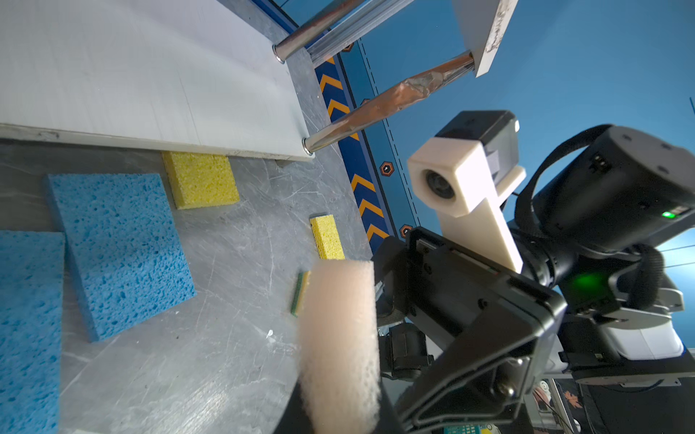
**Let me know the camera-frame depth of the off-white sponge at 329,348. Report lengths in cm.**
7.4cm

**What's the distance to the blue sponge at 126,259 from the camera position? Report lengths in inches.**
8.0in

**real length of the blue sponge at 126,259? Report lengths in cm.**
11.9cm

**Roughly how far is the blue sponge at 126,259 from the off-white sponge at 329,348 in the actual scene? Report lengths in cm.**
21.5cm

